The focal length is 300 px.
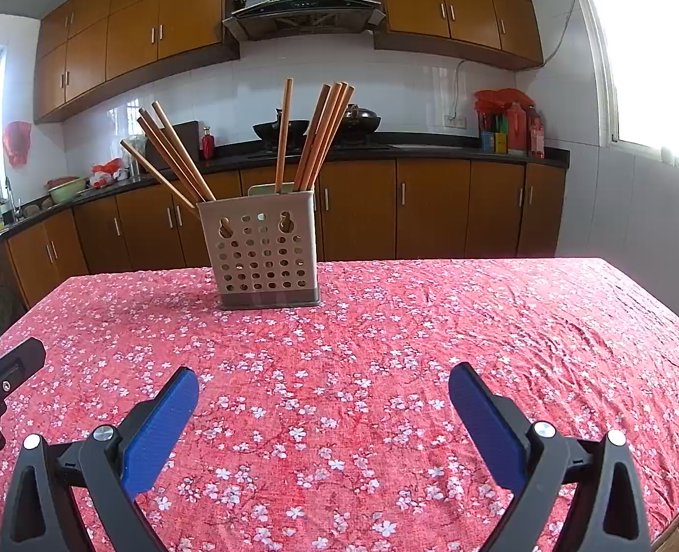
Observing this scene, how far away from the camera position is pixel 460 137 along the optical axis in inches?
73.64

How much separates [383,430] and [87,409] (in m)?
0.281

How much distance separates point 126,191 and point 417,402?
171.7cm

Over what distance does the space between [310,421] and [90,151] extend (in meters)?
2.660

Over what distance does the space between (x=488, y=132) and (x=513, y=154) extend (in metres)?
0.286

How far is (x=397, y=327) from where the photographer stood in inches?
13.00

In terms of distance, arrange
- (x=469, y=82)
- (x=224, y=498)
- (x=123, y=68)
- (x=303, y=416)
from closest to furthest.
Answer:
1. (x=224, y=498)
2. (x=303, y=416)
3. (x=123, y=68)
4. (x=469, y=82)

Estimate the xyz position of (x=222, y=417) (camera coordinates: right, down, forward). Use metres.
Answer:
(-0.096, 0.117, 0.216)

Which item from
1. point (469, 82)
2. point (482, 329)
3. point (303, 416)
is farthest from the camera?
point (469, 82)

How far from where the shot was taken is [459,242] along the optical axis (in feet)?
5.225

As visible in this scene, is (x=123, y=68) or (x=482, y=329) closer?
(x=482, y=329)

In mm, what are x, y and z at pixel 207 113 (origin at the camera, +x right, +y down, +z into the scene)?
(-871, -1102, 1672)

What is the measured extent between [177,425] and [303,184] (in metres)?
0.266

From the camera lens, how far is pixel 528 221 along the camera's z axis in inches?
61.33

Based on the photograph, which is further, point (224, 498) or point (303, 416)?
point (303, 416)

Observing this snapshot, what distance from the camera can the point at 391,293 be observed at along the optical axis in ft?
1.319

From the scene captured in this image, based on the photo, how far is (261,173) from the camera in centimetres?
135.5

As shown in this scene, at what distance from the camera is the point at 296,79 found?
5.395 feet

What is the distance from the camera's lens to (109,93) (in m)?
1.373

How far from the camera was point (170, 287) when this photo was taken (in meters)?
0.432

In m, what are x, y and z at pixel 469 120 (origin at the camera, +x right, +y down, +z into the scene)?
(0.948, -1.117, 1.821)

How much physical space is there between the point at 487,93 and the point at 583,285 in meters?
1.912

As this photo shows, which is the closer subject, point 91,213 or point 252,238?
point 252,238
